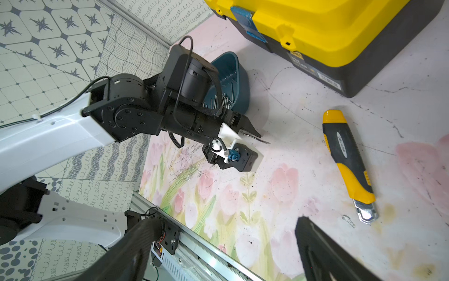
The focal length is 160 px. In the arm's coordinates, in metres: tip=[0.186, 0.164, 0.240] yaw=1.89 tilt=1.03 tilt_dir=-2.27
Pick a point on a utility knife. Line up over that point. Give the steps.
Utility knife: at (350, 160)
Going straight down, the gripper lands at: (315, 211)
Offset right in the image ≈ 0.062 m
Offset up in the image ≈ 0.066 m
Image right, in the arm's axes = (cos(yaw), sin(yaw)) = (cos(1.89), sin(1.89)) = (-0.314, 0.949)
Image up, in the arm's axes = (-sin(yaw), cos(yaw)) = (-0.949, -0.314)
Move = offset right · image right + offset up · image up = 0.062 · (-0.314, 0.949) + 0.066 · (-0.949, -0.314) = (-0.082, 0.038) m
Target = tip + move = (0.186, 0.164) + (-0.082, 0.038) = (0.104, 0.202) m
Distance to move = √((-0.082)² + 0.038²) = 0.090 m
Lined up before the move (within 0.02 m)? 0.090 ≥ 0.02, so no
